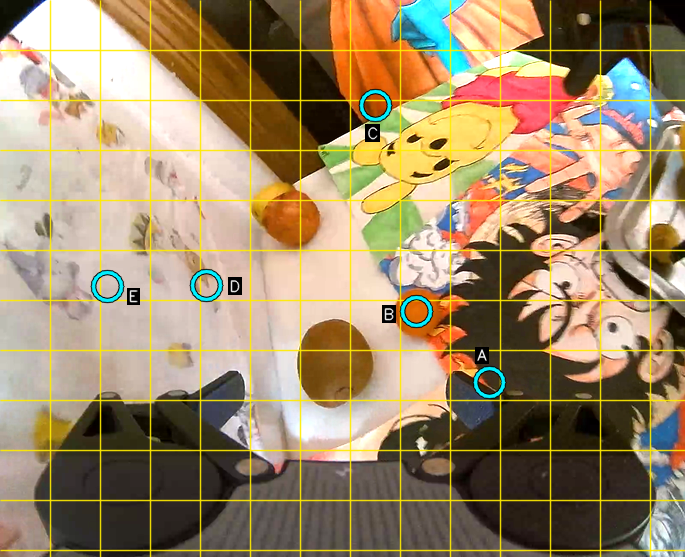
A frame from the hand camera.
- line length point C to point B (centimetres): 55.4
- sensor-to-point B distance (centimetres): 20.7
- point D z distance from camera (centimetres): 22.0
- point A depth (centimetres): 16.9
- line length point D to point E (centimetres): 8.0
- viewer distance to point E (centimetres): 15.0
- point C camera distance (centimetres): 57.9
